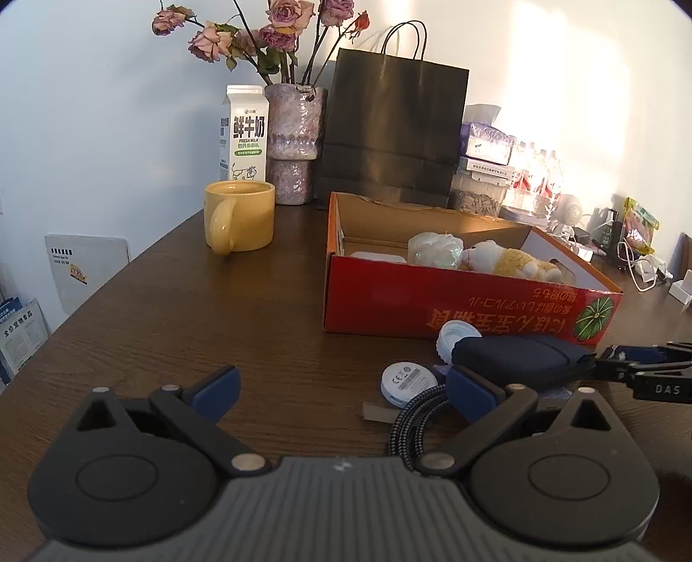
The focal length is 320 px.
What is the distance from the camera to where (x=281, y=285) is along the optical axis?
13.17 inches

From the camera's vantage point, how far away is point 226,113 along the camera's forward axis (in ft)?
1.58

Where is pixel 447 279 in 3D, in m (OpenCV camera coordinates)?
(0.081, -0.007, 0.243)

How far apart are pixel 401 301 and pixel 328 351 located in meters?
0.07

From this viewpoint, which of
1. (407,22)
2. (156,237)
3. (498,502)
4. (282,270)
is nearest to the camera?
(498,502)

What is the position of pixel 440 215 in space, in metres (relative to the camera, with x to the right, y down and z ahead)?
(0.141, -0.106, 0.449)

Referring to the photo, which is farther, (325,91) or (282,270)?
(325,91)

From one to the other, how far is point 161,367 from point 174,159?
0.66 meters

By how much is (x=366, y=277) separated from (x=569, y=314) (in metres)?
0.21

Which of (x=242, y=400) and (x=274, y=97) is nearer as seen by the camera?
(x=242, y=400)

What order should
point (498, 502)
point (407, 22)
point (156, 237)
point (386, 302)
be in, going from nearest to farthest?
point (498, 502)
point (386, 302)
point (407, 22)
point (156, 237)

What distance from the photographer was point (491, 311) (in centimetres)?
26.0

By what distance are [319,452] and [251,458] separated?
0.407 feet

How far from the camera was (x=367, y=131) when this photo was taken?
1.823 feet

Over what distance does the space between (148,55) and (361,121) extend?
0.59 meters

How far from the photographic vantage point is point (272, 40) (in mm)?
398

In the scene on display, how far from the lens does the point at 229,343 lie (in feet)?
0.80

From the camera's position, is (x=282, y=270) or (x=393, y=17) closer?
(x=282, y=270)

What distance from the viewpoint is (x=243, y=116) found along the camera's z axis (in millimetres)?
482

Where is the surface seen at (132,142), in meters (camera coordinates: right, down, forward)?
(-0.552, -0.382, 0.648)

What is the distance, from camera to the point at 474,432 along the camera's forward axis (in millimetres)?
70

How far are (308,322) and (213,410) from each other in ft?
0.59

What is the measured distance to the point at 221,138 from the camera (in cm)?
52.0
